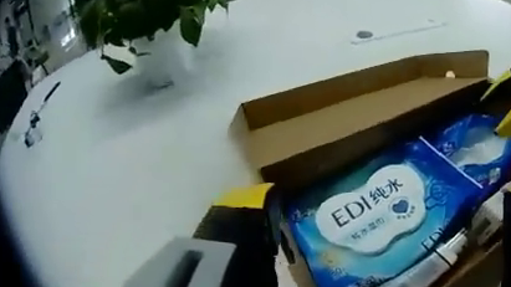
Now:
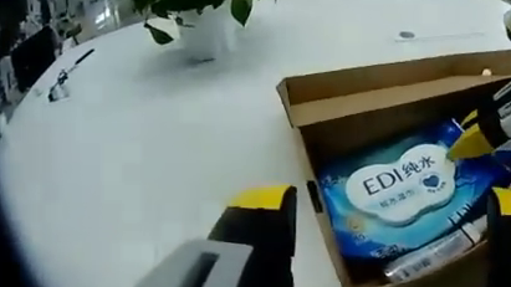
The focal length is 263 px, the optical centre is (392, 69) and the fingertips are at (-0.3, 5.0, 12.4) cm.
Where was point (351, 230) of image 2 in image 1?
[326, 265]
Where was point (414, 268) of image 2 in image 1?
out of view
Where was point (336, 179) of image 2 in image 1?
[305, 212]
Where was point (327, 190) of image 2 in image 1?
[298, 225]
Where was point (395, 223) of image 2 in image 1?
[369, 253]
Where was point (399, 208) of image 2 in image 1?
[371, 238]
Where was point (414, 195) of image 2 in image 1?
[385, 223]
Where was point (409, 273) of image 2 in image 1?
out of view
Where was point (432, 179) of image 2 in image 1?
[401, 204]
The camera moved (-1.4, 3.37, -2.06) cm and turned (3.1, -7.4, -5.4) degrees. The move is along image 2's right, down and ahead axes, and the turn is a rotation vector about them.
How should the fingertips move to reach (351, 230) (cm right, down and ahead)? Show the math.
In image 1: (326, 265)
Lens distortion: too large to triangulate
Depth by eye ≈ 18.6 cm
Right of the camera ≈ -3.4 cm
Down from the camera ≈ 13.3 cm
Offset = (right, down, depth) - fingertips = (-3.4, 13.3, 18.6) - (-0.3, 5.0, 12.4) = (-3.1, 8.3, 6.2) cm
Would the fingertips close on that exact spot? no
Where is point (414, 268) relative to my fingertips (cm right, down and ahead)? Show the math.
In image 1: out of view, so can't triangulate
Depth by eye ≈ 16.1 cm
Right of the camera ≈ 1.7 cm
Down from the camera ≈ 15.6 cm
Offset = (right, down, depth) - fingertips = (1.7, 15.6, 16.1) - (-0.3, 5.0, 12.4) = (2.0, 10.6, 3.7) cm
Would the fingertips close on that exact spot? no
